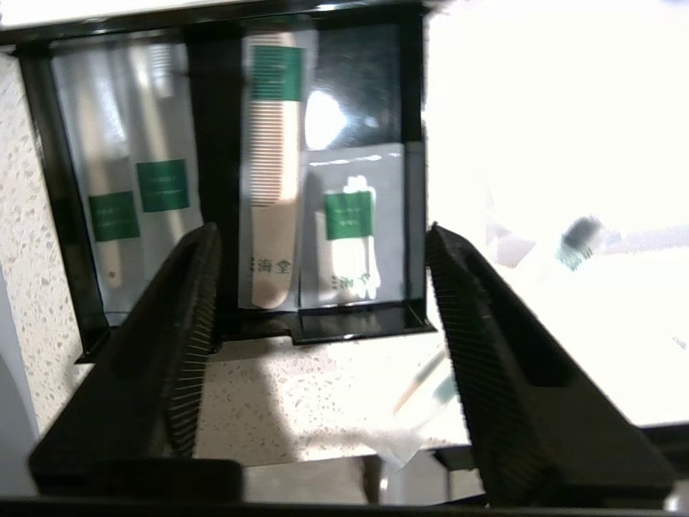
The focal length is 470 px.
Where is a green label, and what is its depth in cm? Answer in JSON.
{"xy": [162, 174], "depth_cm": 27.1}
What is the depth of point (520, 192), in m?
0.299
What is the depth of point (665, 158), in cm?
29.4
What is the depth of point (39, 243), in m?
0.299
